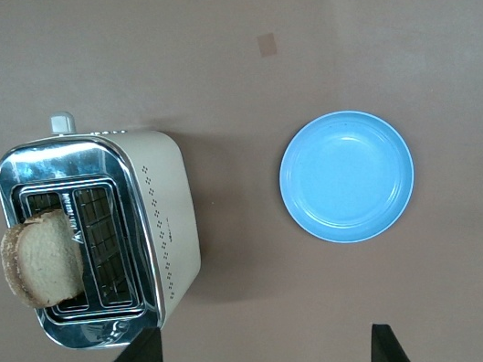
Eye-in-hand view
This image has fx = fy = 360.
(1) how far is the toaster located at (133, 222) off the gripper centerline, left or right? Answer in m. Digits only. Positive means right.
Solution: -0.162
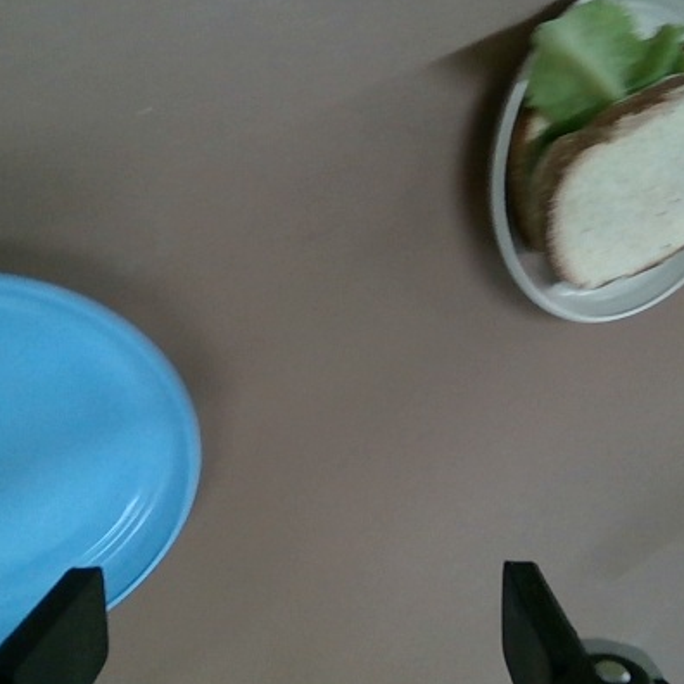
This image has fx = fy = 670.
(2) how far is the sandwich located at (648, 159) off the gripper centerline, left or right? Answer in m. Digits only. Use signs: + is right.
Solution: +0.161
